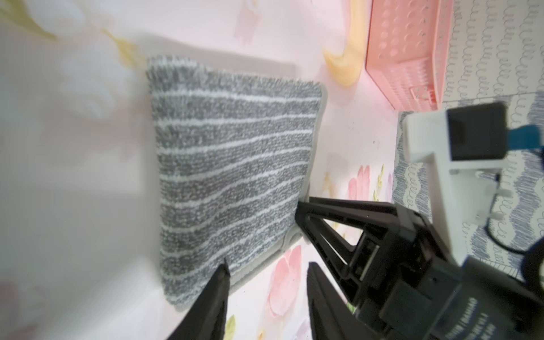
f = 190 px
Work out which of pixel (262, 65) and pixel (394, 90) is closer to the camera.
Of pixel (262, 65) and pixel (394, 90), the lower depth value goes to pixel (262, 65).

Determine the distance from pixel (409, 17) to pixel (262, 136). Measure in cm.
From pixel (409, 17) to pixel (262, 136) it is 29.0 cm.

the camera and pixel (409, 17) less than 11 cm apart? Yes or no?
no

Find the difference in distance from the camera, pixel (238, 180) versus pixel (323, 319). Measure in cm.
Behind pixel (323, 319), at a greater camera distance, sits pixel (238, 180), by 5.5 cm.

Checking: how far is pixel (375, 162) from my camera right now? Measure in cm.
Pixel (375, 162) sits 38.3 cm from the camera.

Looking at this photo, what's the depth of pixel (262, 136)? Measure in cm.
The z-distance from the camera to pixel (262, 136) is 13.4 cm.

